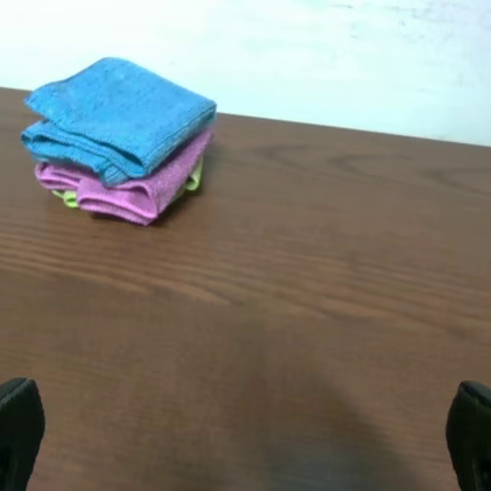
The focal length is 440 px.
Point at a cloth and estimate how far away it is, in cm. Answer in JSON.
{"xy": [122, 116], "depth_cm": 37.6}
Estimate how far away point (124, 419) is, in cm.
25.2
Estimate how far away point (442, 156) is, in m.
0.554
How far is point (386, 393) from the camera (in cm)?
27.8
